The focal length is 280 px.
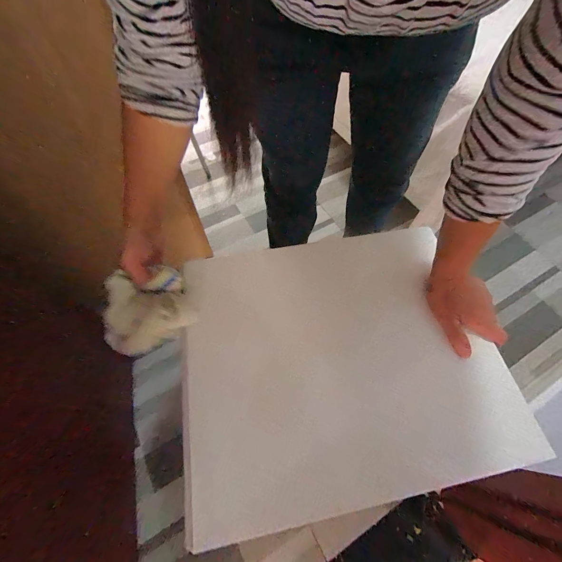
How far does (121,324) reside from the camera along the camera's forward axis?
378mm

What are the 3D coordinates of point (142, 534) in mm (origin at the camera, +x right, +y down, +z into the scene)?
(-327, 599, 653)

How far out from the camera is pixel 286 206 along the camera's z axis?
0.713 m

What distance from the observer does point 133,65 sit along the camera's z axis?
28.7 cm

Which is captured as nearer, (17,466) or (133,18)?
(133,18)

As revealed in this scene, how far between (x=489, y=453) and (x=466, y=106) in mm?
830

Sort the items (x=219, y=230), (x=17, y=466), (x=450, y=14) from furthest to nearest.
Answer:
(x=219, y=230) > (x=17, y=466) > (x=450, y=14)

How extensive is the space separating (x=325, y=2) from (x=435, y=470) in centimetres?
48.3

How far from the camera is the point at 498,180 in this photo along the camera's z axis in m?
0.297

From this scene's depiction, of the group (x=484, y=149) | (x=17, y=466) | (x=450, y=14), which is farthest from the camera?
(x=17, y=466)

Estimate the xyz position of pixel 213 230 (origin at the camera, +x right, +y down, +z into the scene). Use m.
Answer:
(-0.278, -0.208, 1.133)

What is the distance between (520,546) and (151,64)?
3.427 feet

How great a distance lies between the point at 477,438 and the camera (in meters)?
0.346

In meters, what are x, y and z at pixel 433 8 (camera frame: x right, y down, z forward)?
(0.113, -0.203, 0.205)

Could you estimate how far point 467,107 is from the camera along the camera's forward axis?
0.741m

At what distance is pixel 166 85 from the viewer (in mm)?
308

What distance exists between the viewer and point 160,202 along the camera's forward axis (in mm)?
412

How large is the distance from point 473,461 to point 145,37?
57.4 cm

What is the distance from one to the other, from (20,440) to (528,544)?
43.10 inches

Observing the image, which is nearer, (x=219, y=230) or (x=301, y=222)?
(x=301, y=222)

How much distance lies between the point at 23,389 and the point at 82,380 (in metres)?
0.136

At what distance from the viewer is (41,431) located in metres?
0.643

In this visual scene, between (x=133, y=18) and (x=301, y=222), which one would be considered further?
(x=301, y=222)
